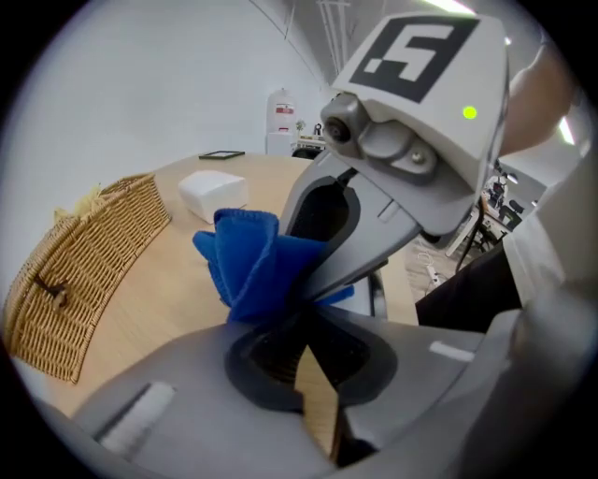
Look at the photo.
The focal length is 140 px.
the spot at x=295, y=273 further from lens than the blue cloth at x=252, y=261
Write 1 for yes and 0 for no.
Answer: 1
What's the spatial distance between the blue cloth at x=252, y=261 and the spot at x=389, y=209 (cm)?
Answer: around 9.1 cm
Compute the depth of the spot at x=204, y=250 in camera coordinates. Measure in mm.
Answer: around 91 mm
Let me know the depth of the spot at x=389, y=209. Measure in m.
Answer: around 0.078 m
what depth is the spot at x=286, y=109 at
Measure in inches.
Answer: around 46.7 in
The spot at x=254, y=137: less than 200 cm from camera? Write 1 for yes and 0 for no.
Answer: 1
